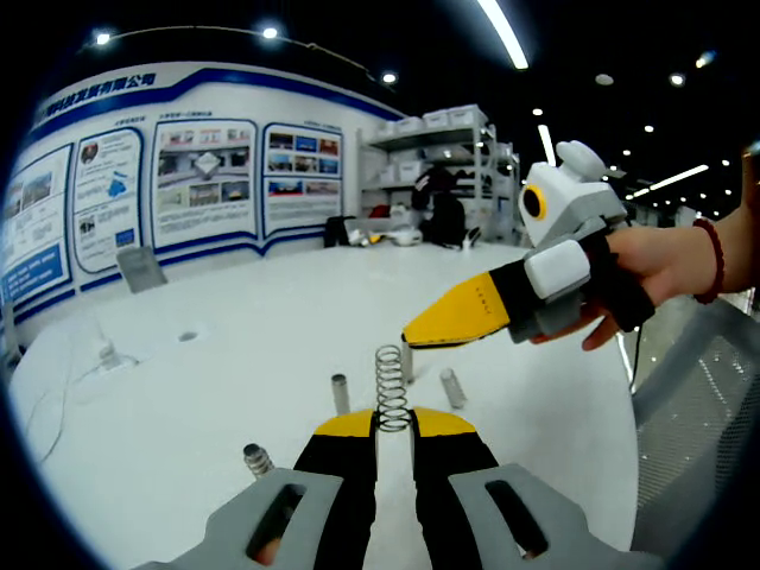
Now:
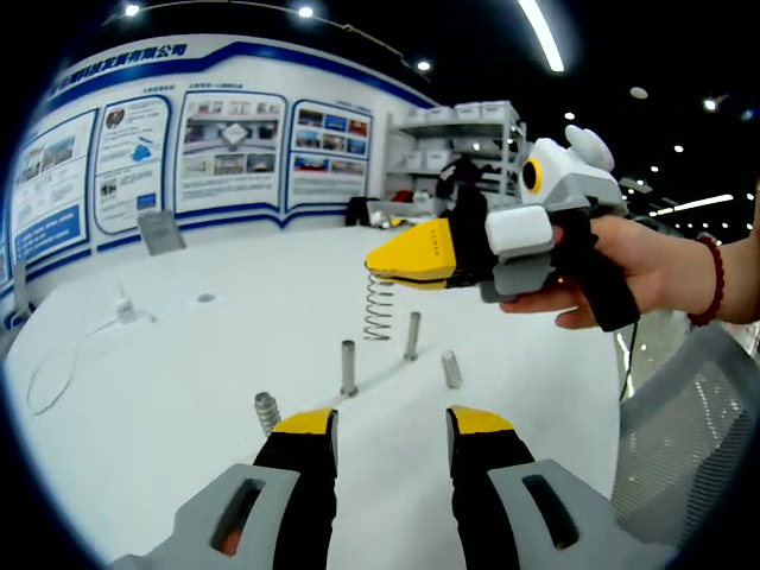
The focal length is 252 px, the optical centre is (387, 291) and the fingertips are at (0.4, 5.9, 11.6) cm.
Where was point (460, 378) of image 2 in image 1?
[463, 398]
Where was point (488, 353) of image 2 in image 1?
[489, 366]
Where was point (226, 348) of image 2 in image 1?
[212, 389]
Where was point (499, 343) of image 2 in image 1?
[498, 354]
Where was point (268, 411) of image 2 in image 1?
[260, 464]
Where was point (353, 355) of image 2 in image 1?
[345, 389]
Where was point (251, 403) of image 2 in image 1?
[240, 455]
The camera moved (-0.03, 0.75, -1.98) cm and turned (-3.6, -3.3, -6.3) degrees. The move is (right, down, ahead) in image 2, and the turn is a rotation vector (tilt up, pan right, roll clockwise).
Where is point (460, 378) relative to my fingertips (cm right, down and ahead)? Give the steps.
Same point in image 1: (463, 398)
Lens distortion: too large to triangulate
Depth ≈ 24.7 cm
Right of the camera ≈ 7.7 cm
Down from the camera ≈ 9.2 cm
Offset = (right, down, depth) − fingertips = (7.7, 9.2, 24.7) − (0.4, 5.9, 11.6) = (7.3, 3.3, 13.1) cm
If I closed now, would that point be between the fingertips? no
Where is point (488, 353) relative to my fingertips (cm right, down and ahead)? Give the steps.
Same point in image 1: (489, 366)
Lens distortion: small
Corrected for the turn = (489, 366) rotated by (3.6, 3.3, 6.3) degrees = (496, 362)
Shift in y = 362 − 353 = 9 px, too small to triangulate
Depth ≈ 30.4 cm
Right of the camera ≈ 13.3 cm
Down from the camera ≈ 8.1 cm
Offset = (right, down, depth) − fingertips = (13.3, 8.1, 30.4) − (0.4, 5.9, 11.6) = (12.9, 2.2, 18.8) cm
If I closed now, would that point be between the fingertips? no
